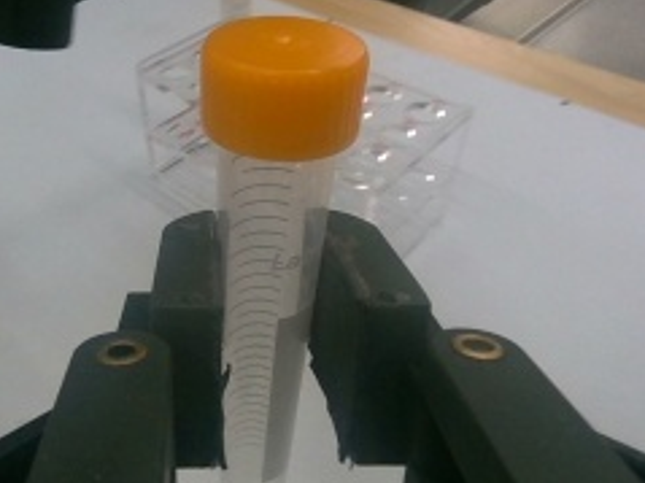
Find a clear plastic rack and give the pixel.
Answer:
(406, 133)

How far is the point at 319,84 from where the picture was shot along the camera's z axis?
6.2cm

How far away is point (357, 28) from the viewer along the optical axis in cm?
54.8

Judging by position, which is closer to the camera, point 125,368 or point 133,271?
point 125,368

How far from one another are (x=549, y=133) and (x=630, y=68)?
177.0cm

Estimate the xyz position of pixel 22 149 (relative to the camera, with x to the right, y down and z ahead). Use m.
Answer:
(-0.196, -0.061, 0.362)

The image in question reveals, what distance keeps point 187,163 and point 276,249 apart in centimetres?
30.1

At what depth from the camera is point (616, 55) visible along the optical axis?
2.000 m

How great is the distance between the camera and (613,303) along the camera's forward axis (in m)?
0.309

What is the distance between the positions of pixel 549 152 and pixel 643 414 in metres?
0.181

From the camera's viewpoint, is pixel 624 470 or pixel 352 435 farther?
pixel 352 435

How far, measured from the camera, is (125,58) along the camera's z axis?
454 millimetres

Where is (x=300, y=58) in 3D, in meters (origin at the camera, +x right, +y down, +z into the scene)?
(-0.002, -0.019, 0.063)

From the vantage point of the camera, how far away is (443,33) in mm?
547

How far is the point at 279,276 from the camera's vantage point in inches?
3.22

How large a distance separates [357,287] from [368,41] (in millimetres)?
445

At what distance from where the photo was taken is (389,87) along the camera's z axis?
1.003ft

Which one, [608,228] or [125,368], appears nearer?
[125,368]

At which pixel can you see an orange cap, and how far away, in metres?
[284,95], 0.061 metres
